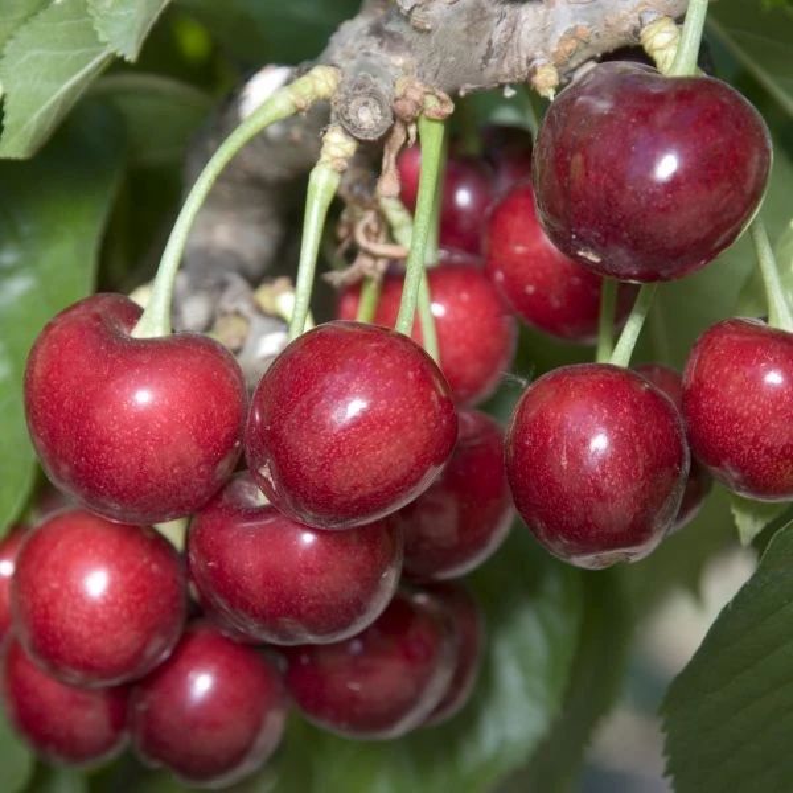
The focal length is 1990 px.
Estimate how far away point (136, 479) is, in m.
0.239
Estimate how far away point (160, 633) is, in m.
0.275
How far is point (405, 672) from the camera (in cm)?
28.8
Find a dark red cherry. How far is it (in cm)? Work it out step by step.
Position in the image: (648, 171)
Opposite edges: (534, 184), (769, 155)
Apparent size = √((769 - 534)² + (184 - 155)²) = 237 px
Actual size ≈ 2.6 cm
Depth = focal length · actual size / apparent size = 1990 · 2.6 / 237 = 21.8 cm
